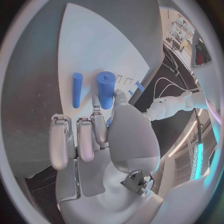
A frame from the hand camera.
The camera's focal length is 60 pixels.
Q1. Give me the longest visible dimension of the slimmer blue cylinder at <77, 89>. Measure in cm.
A1. 4.9 cm

Q2. Give me the depth of the slimmer blue cylinder at <77, 89>. Measure in cm.
A2. 8.2 cm

